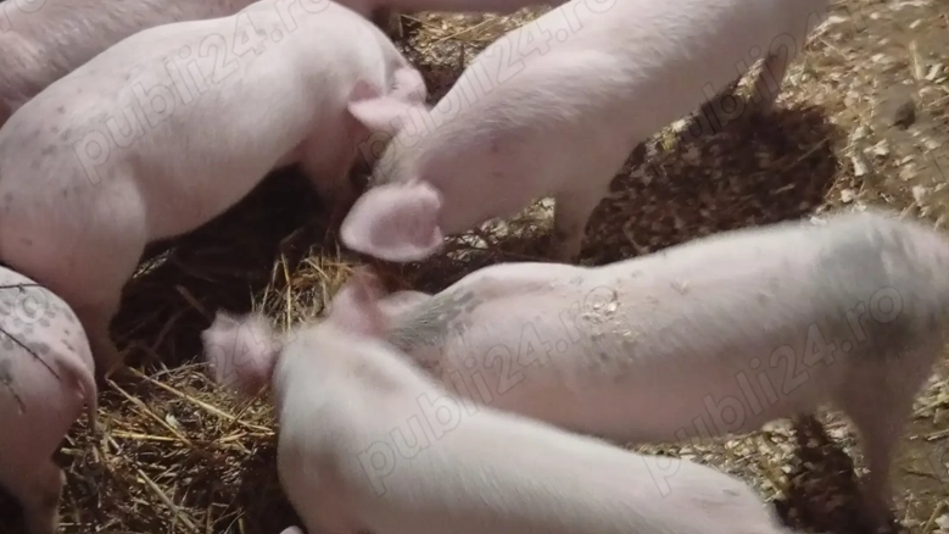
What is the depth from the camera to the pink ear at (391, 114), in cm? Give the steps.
Edge pixels: (354, 118), (426, 107)
Physical size across the view ≈ 10.3 cm
Apparent size = sqrt((426 - 354)^2 + (118 - 107)^2) = 73 px
Focal length ≈ 1260 px
Depth = focal length * physical size / apparent size = 1260 * 10.3 / 73 = 177.8 cm
